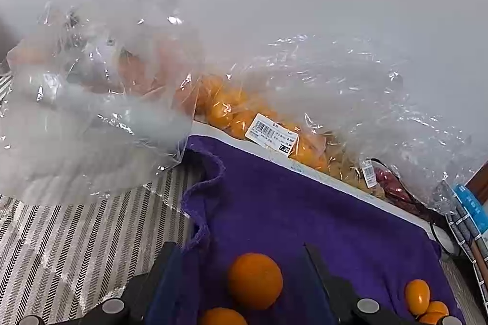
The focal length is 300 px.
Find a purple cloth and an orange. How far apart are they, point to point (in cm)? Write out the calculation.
Purple cloth: at (249, 206), depth: about 27.2 cm
Orange: at (254, 277), depth: about 18.5 cm
Difference across the image: about 3.8 cm
Depth difference = 27.2 - 18.5 = 8.7 cm
Distance = sqrt(difference across the image^2 + depth difference^2) = sqrt(3.8^2 + 8.7^2) = 9.5 cm
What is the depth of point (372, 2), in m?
0.35
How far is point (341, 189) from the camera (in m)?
0.32
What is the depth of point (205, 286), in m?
0.19
